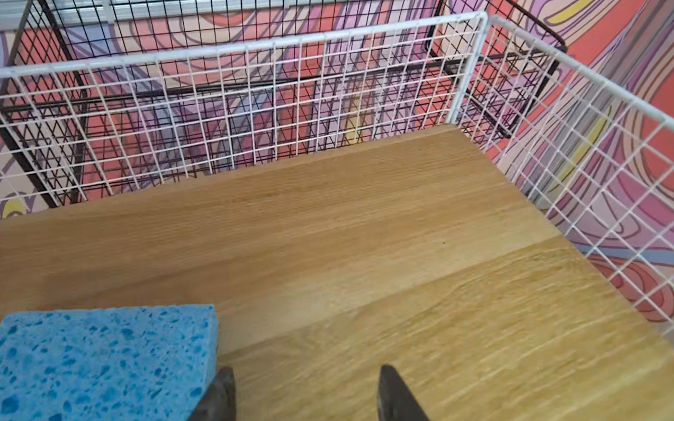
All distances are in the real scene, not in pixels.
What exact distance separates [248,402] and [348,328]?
47 mm

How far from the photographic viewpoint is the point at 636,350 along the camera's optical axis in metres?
0.16

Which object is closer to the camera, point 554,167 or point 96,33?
point 96,33

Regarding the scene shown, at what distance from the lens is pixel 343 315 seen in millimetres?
156

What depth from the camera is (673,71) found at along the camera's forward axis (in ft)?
1.88

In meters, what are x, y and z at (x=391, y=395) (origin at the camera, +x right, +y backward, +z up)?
(0.012, -0.085, -0.039)

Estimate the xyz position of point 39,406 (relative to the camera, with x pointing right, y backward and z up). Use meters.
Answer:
(-0.090, -0.103, -0.055)

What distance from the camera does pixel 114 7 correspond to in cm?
25.9

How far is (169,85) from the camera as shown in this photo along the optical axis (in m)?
0.35

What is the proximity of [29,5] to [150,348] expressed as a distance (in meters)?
0.24

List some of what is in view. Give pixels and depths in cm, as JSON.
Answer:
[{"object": "blue sponge", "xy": [69, 402], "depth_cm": 10.4}]

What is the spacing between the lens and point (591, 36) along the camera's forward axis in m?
0.57

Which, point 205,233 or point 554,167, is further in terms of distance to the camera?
point 554,167

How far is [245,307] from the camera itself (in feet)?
0.50

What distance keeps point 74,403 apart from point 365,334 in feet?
0.34

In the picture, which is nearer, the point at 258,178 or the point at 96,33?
the point at 258,178

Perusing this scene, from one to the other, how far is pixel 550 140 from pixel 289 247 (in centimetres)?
72.8

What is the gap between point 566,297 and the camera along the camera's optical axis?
17.6cm
